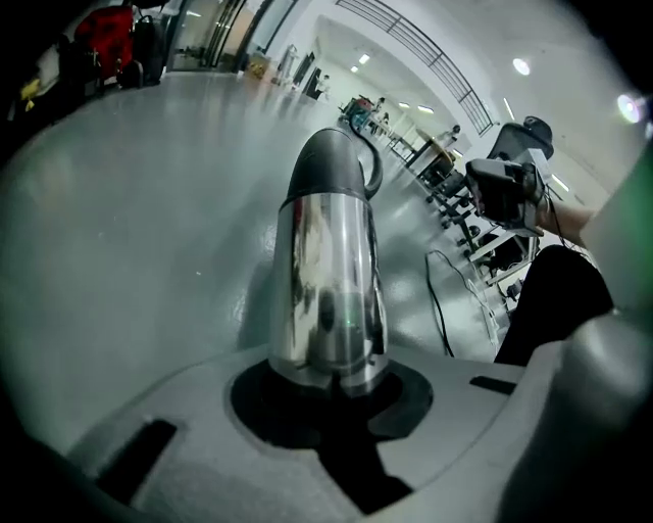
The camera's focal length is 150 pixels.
how far away is the surface at (360, 137) from the camera in this shot
Measure in meters. No need to be exact.
Answer: 1.4 m
how far the surface at (360, 137) from the surface at (445, 137)
Measure in meters. No need to be exact.
Answer: 3.0 m
What's the straight distance from the surface at (448, 157) over to the surface at (461, 315) (meters)? No need to be exact.
Answer: 3.3 m
Guess how far the surface at (461, 315) is from the lens. Measure in meters. No need to be exact.
Answer: 0.5 m
Guess how far the surface at (445, 137) is from the lens. Measure in meters. No need to be exact.
Answer: 2.4 m
Please report the distance between the lens and the surface at (448, 157). Measure in meters. No need to be exact.
Answer: 2.2 m
